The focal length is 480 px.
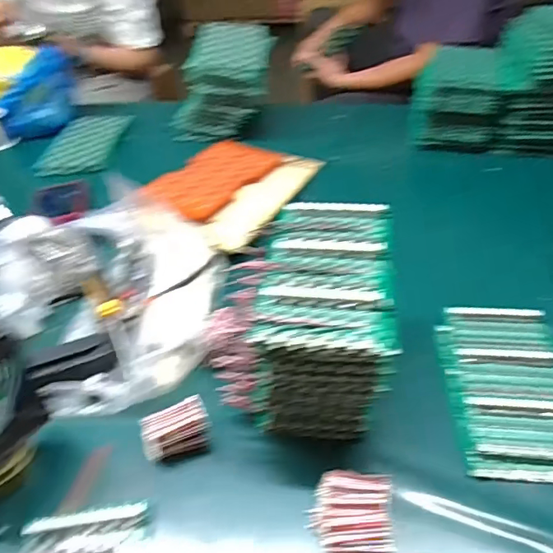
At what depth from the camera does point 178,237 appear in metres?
0.651

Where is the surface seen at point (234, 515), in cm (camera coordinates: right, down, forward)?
(-3.8, 21.4, 42.9)

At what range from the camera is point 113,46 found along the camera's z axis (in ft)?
4.549

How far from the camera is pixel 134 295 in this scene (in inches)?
23.52

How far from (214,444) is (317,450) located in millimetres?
103

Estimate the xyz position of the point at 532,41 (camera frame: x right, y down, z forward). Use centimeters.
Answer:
(41.3, -38.0, 77.7)

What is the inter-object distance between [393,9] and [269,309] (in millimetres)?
1349

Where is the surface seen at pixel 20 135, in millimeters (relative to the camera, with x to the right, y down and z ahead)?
(-521, -287, 977)

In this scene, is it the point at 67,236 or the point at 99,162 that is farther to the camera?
the point at 99,162

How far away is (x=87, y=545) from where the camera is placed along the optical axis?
0.400 meters

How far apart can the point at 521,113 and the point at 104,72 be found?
1.155 meters

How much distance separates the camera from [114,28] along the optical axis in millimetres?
1365

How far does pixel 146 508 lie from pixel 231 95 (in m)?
0.705

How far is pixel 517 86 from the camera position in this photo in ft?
2.539

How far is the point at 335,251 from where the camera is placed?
448 mm

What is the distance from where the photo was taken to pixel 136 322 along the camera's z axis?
57.6 centimetres

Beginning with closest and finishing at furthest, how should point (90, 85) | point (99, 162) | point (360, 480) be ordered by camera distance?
point (360, 480) → point (99, 162) → point (90, 85)

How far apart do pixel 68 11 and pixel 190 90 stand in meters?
0.714

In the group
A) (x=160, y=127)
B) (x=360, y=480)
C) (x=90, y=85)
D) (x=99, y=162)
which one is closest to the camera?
(x=360, y=480)

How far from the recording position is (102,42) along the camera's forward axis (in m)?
1.365

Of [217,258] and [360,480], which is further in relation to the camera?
[217,258]

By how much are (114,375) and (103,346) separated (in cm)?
4.2

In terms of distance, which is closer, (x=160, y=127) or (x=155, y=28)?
(x=160, y=127)
